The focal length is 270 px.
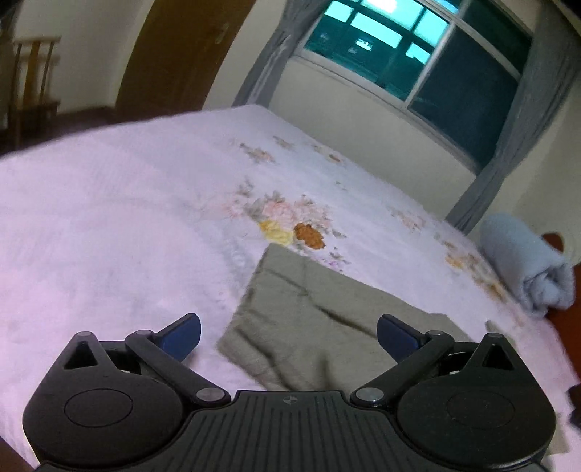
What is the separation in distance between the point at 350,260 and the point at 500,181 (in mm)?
1848

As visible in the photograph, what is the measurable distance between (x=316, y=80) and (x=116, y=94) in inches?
61.84

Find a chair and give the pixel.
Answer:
(33, 84)

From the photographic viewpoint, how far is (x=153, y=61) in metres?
1.400

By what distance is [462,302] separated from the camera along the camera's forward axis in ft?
1.716

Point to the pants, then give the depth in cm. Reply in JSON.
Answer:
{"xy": [309, 327], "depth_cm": 24.0}

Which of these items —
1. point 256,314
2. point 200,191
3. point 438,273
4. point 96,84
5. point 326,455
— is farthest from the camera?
point 96,84

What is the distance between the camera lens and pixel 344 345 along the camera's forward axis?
0.241 m

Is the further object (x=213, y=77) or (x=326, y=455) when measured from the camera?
(x=213, y=77)

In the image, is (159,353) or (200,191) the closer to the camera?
(159,353)

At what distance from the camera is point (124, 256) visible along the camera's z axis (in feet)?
0.688

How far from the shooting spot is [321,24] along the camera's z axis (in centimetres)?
130.9

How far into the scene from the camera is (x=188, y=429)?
0.047 meters

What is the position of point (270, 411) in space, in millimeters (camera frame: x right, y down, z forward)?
(-5, 37, 56)

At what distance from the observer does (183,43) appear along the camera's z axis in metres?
1.332

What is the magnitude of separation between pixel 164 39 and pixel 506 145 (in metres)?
2.545

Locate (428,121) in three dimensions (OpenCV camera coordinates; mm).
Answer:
(934, -911, 1533)

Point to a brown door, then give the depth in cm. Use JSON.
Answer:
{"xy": [174, 55], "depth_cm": 137.8}

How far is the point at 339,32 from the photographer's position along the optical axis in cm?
132.7

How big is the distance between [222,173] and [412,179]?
1603 mm
